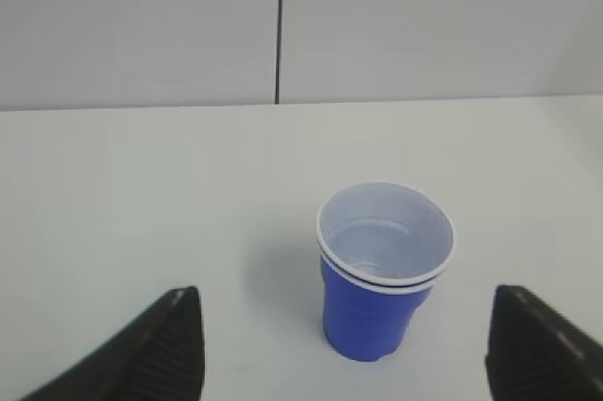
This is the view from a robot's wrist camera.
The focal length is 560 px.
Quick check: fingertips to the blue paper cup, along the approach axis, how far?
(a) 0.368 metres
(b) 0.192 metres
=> b
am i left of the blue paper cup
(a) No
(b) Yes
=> b
